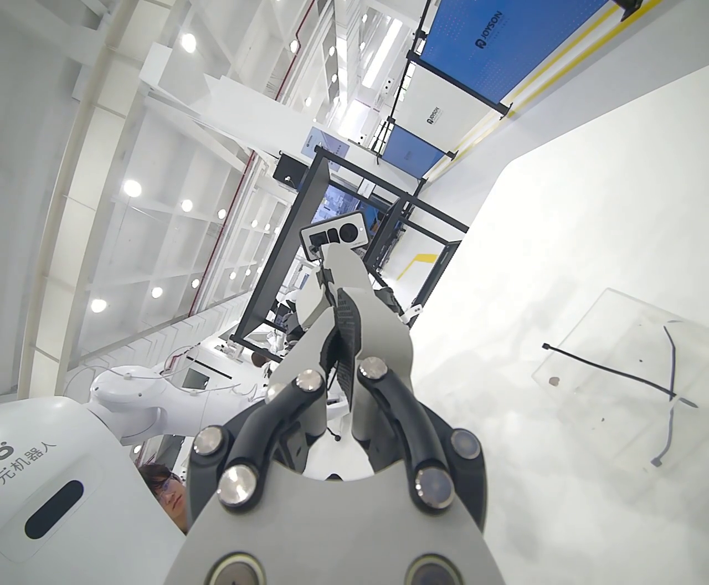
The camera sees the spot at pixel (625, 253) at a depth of 23.9 cm.
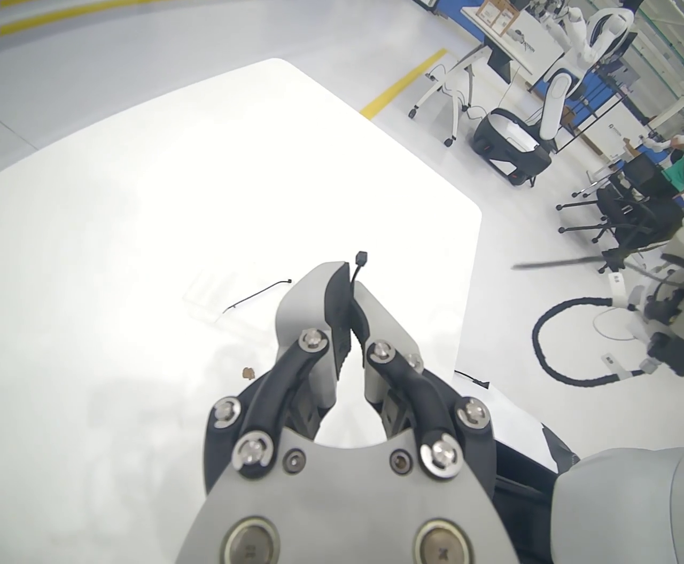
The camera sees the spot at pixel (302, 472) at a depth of 5.8 cm.
